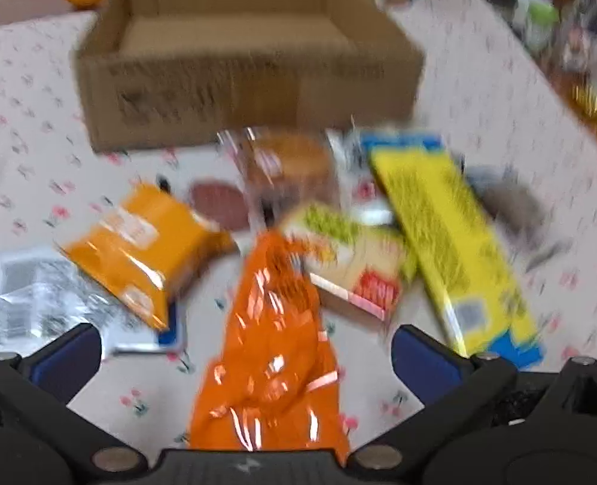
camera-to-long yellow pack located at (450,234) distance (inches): 10
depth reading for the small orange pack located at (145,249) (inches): 8
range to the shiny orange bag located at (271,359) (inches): 8
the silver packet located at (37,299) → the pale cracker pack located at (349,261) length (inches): 7
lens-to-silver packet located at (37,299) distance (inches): 8
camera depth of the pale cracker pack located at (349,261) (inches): 10
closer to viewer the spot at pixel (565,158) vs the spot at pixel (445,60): spot at pixel (565,158)
